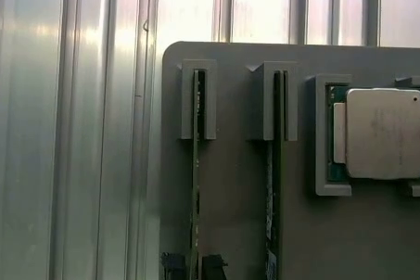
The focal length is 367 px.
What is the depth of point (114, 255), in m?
0.19
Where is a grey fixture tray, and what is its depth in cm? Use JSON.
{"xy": [236, 219], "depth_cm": 18.1}
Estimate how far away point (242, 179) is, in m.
0.18
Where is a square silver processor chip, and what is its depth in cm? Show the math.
Pixel: (384, 134)
Edges: (385, 88), (385, 179)
Span in the image = 179 - 88 = 91 px
True span ≈ 4.3 cm
Depth = focal length · true span / span in the image = 367 · 4.3 / 91 = 17.3 cm
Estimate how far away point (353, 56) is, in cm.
18.7
